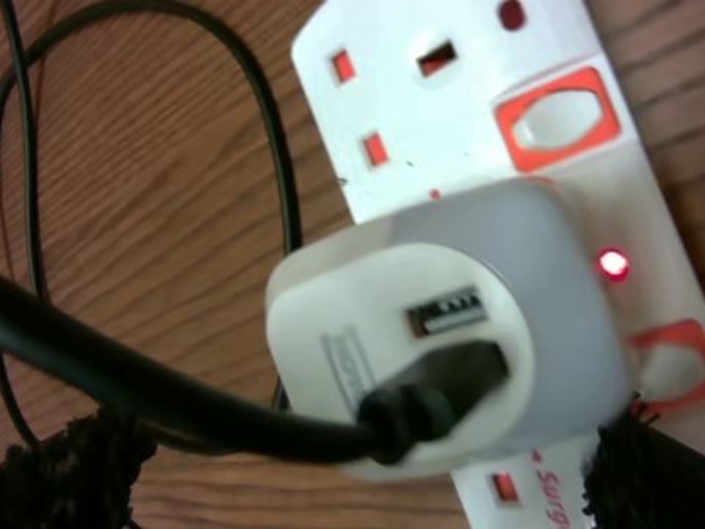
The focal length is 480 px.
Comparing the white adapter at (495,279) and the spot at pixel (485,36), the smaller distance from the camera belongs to the white adapter at (495,279).
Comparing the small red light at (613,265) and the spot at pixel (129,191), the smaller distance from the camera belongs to the small red light at (613,265).
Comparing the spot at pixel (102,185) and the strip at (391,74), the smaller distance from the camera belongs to the strip at (391,74).
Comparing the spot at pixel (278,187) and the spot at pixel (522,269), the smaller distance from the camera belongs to the spot at pixel (522,269).
